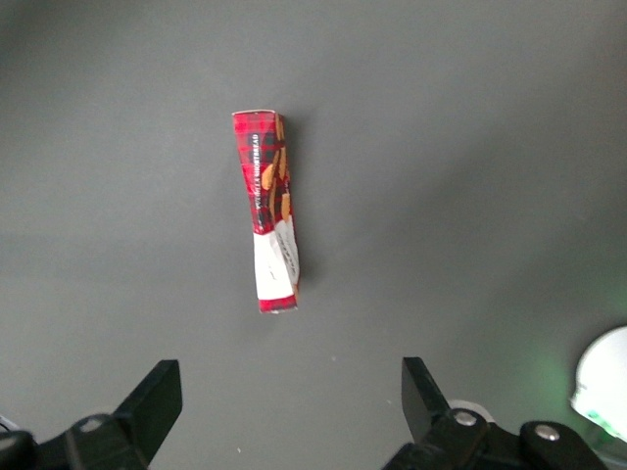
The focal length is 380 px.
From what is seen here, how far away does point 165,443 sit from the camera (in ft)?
1.887

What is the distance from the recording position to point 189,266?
1.660 feet

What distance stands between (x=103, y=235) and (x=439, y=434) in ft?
1.651

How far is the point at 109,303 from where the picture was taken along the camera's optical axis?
51.4 cm

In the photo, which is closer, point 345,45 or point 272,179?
point 272,179

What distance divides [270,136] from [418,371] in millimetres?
289

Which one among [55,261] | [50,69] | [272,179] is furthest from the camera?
[55,261]

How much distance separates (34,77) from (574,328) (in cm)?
78.4

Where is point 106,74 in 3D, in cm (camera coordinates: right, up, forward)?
(-24.7, 19.4, 44.4)

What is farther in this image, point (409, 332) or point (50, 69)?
point (409, 332)

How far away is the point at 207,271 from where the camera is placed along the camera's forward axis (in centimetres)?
50.8

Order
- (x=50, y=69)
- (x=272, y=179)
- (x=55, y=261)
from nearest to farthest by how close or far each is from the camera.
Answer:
(x=272, y=179), (x=50, y=69), (x=55, y=261)

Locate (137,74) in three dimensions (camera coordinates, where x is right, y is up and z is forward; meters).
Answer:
(-0.211, 0.195, 0.445)

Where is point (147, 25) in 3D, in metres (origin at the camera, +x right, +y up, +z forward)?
(-0.194, 0.246, 0.432)

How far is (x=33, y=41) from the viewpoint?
432mm

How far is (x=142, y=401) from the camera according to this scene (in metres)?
0.116

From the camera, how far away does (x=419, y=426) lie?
0.123 meters

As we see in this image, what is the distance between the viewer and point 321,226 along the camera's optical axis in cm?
49.9

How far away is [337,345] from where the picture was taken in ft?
1.784

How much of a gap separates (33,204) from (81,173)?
7.5 centimetres

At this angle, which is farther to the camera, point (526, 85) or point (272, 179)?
point (526, 85)

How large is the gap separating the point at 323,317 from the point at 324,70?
32.1 cm

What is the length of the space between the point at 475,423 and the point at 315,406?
0.512 meters
